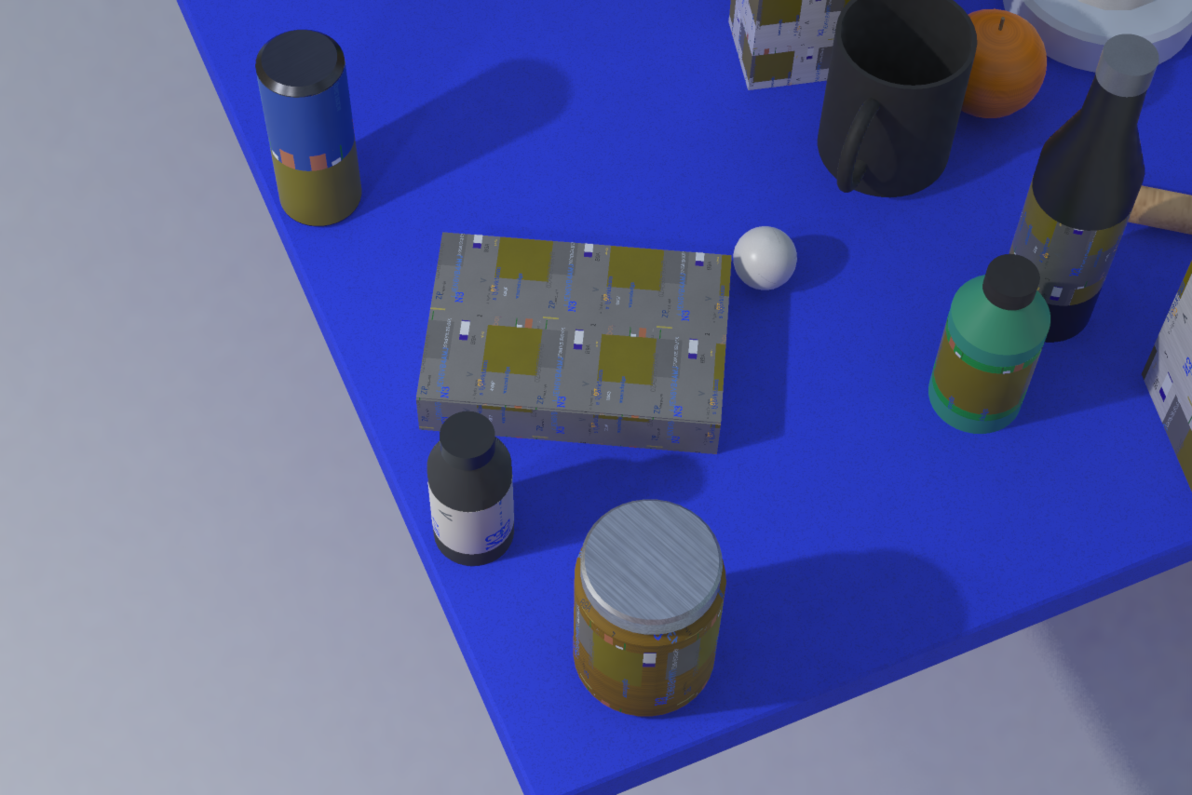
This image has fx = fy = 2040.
**Less than 1 m between the lens and the can at column 309, row 126?
Options: Yes | No**
No

**For this image, determine the depth of the mug at column 887, row 117.
Options: 0.66 m | 2.44 m | 4.69 m | 1.26 m**
1.26 m

**Could you work out the distance between the mug at column 887, row 117 and the jar at column 647, row 607?
Options: 0.39 m | 0.62 m**
0.39 m

